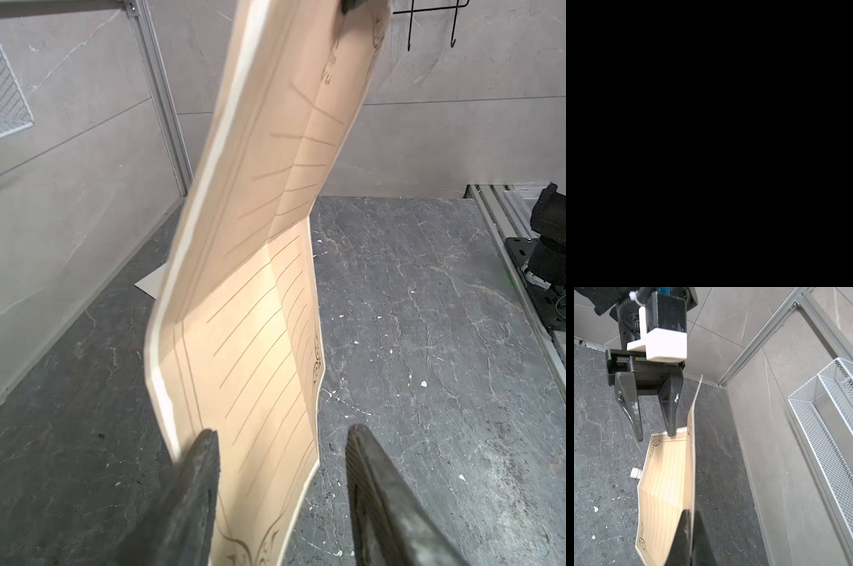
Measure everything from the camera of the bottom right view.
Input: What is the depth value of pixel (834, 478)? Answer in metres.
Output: It's 0.392 metres away.
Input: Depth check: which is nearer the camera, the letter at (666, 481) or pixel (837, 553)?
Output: The nearer one is the letter at (666, 481).
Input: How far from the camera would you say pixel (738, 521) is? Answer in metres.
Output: That's 0.541 metres.
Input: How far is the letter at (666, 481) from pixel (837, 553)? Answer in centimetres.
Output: Around 49.0 centimetres.
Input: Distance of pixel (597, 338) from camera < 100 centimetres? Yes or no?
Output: yes
